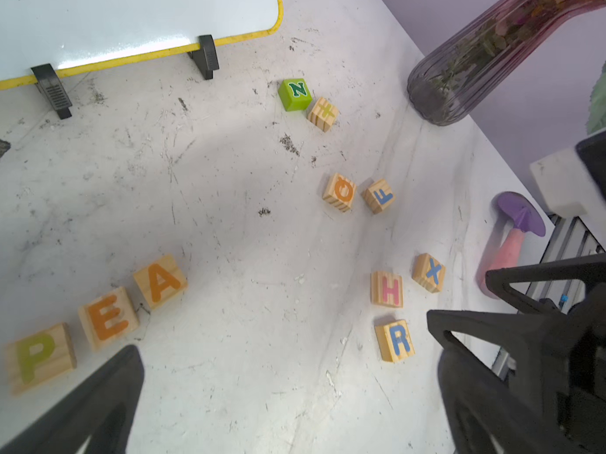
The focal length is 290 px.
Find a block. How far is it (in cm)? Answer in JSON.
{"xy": [158, 281], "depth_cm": 22.3}
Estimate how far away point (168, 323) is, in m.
0.228
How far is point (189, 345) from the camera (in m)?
0.228
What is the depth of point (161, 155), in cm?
27.3
